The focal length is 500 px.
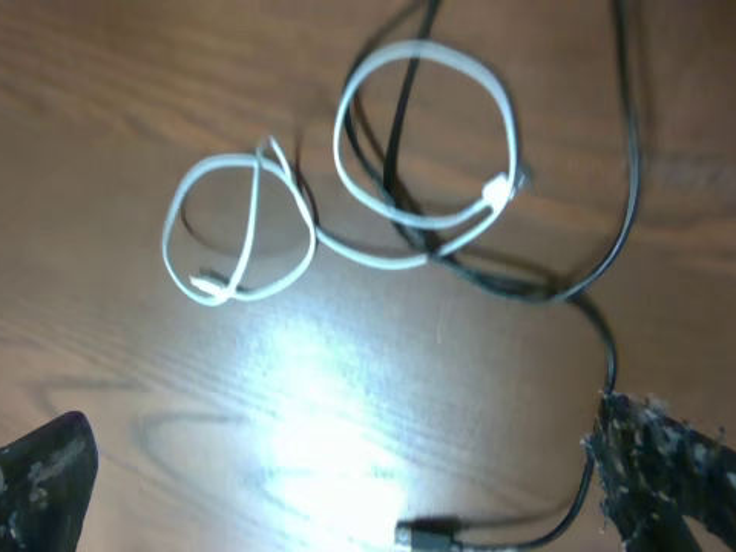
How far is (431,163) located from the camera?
296 mm

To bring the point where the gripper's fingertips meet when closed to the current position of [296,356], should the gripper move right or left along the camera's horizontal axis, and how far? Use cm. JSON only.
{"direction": "left", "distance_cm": 4.1}

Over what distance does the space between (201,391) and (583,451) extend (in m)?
0.255

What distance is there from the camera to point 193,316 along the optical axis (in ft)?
1.126

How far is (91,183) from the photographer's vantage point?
33.8 cm

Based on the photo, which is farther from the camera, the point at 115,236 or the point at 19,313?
the point at 19,313

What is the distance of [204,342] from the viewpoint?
34.5 cm

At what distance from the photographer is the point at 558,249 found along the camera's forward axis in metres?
0.292

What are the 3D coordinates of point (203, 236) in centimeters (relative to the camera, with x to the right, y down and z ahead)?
(-11.2, -2.7, 33.0)

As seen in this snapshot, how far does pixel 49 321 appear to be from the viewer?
0.367 meters

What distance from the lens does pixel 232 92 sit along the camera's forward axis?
30.9cm

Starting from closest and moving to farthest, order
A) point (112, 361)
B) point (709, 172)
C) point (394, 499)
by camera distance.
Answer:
point (709, 172)
point (394, 499)
point (112, 361)

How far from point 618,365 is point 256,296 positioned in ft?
0.739

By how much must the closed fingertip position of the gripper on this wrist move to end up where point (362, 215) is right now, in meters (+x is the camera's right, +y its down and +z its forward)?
(0.004, -0.072, 0.214)

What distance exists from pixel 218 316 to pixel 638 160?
272 millimetres

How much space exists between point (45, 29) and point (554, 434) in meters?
0.429

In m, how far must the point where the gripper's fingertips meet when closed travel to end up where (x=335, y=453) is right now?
0.263

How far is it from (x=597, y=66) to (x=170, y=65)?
0.254 meters

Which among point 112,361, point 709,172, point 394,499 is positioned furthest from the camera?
point 112,361

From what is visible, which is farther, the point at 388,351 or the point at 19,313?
the point at 19,313

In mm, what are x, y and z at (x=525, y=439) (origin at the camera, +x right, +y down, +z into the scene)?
(97, 101, 317)

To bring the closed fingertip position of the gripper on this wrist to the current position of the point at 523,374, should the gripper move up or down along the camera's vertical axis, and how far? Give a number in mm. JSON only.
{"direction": "down", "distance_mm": 26}

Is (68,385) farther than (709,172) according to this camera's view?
Yes

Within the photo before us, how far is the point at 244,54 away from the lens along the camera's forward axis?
30.3 centimetres

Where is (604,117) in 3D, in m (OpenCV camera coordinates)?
(0.127, -0.085, 0.276)

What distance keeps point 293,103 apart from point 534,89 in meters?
0.139

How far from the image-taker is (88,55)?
32.1 cm
